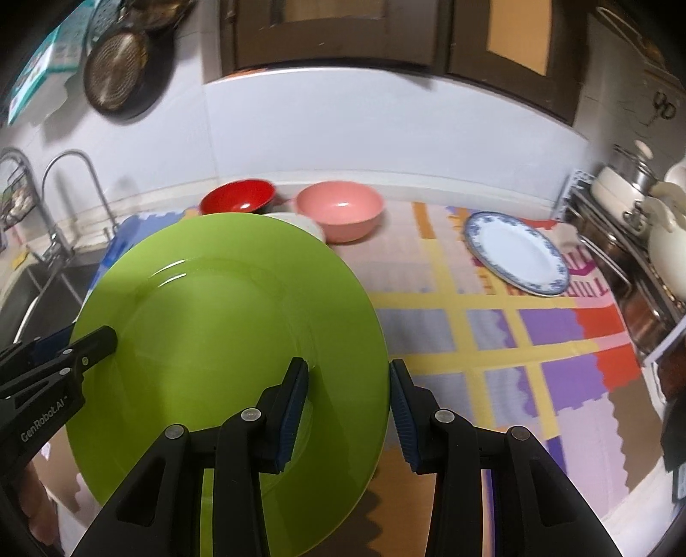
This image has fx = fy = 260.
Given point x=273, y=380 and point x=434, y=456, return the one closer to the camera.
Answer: point x=434, y=456
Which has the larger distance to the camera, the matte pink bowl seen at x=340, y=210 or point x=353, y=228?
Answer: the matte pink bowl seen at x=340, y=210
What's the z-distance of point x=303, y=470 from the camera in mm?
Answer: roughly 92 mm
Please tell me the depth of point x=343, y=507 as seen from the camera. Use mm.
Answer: roughly 77 mm
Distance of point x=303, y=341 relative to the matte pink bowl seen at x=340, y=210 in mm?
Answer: roughly 314 mm
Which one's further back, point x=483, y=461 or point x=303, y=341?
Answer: point x=303, y=341
